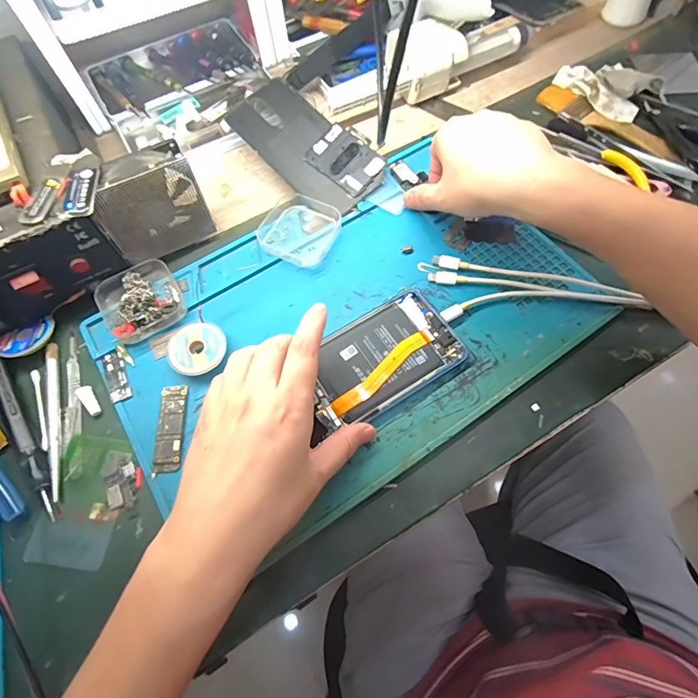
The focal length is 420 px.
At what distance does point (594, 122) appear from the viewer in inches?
16.60

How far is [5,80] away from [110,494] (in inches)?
14.13

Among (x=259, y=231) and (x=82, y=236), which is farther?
(x=259, y=231)

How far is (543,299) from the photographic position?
0.347 m

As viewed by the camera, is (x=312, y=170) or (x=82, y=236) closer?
(x=82, y=236)

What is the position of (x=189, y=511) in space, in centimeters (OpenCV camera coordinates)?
(-8.2, 8.4, 21.6)

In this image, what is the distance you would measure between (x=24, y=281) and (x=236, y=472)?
0.225 metres

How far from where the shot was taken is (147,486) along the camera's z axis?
0.299m

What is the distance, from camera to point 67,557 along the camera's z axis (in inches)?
11.08

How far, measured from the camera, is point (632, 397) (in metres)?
1.050

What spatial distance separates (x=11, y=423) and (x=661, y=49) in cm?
74.8

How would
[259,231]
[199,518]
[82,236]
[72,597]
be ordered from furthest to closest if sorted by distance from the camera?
[259,231] > [82,236] > [72,597] > [199,518]

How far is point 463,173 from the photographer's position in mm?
303

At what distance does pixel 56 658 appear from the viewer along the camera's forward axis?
0.256m

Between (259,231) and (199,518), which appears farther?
(259,231)

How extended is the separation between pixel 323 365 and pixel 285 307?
0.066 meters

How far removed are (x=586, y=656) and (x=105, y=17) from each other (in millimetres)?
694

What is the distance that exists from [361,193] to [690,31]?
443mm

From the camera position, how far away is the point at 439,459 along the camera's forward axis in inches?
11.67

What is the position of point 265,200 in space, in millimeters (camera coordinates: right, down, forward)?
(-81, -144, 408)

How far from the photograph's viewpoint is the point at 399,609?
0.424 meters

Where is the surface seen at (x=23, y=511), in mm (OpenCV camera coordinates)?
(-223, 112, 289)

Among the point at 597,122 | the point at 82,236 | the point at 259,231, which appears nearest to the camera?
the point at 82,236
